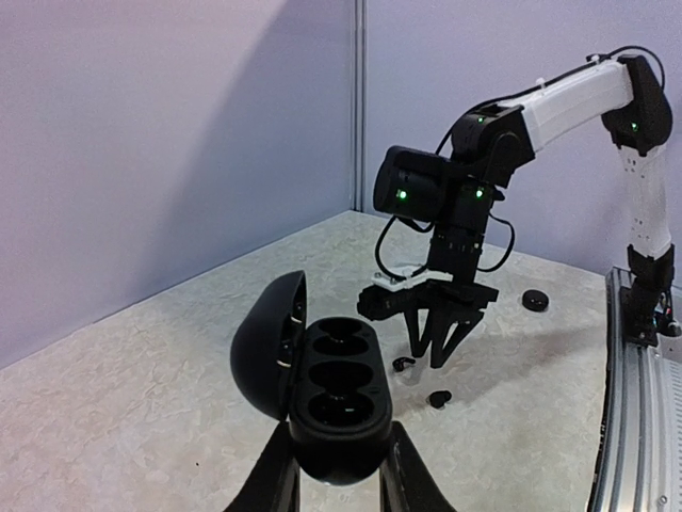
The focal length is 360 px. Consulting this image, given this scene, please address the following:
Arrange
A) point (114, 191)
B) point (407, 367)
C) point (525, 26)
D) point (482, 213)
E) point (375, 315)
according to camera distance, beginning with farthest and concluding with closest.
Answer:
point (525, 26), point (114, 191), point (407, 367), point (482, 213), point (375, 315)

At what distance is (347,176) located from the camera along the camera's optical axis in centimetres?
102.6

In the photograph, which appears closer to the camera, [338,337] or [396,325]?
[338,337]

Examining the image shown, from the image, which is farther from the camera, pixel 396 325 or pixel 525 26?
pixel 525 26

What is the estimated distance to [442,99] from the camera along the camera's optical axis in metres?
0.830

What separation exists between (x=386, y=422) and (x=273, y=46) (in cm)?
79.6

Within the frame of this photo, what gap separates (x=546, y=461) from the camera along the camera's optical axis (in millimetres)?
291

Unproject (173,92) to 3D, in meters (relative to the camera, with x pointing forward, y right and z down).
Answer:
(0.549, -0.288, -0.277)

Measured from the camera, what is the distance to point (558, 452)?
29.7 cm

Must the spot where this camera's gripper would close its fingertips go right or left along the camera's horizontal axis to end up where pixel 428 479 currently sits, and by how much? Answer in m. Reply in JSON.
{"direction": "right", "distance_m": 0.019}

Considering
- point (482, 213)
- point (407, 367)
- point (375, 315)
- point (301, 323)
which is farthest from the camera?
point (407, 367)

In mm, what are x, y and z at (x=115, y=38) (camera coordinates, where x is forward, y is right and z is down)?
(434, -353, -336)

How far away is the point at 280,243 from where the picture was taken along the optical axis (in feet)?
2.676

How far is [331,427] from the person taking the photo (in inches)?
2.73

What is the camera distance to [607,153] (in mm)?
619

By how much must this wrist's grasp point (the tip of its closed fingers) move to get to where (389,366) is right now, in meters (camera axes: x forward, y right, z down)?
(0.355, 0.066, 0.096)

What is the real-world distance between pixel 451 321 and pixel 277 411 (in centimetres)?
30.3

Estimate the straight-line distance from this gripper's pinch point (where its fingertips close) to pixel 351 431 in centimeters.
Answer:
2.9

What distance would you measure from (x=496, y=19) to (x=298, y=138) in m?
0.558

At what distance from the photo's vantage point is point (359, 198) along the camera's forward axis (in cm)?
107.9

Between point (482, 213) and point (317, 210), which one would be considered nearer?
point (482, 213)

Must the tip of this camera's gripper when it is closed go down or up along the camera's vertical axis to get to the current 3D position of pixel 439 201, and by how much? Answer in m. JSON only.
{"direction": "up", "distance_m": 0.101}

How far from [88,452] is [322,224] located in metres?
0.736

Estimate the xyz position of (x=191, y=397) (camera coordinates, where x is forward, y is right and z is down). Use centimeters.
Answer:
(38.9, -17.7, 17.7)

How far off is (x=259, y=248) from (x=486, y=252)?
517 mm

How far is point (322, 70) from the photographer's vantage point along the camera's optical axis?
0.833 metres

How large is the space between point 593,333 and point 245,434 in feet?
1.751
